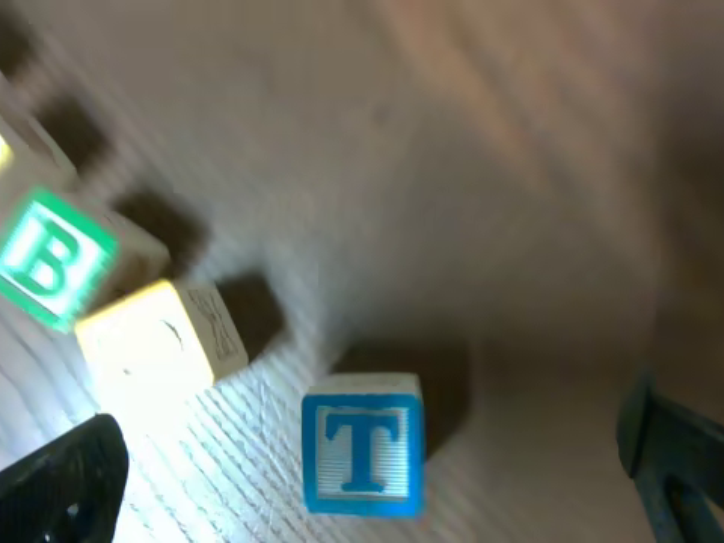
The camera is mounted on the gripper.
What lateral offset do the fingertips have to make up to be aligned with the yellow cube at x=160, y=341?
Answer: 52mm left
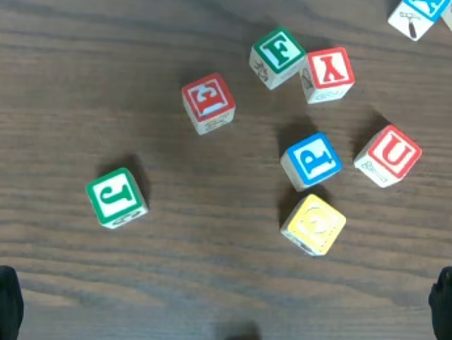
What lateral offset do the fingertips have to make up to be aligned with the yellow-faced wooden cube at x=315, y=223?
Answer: 62mm right
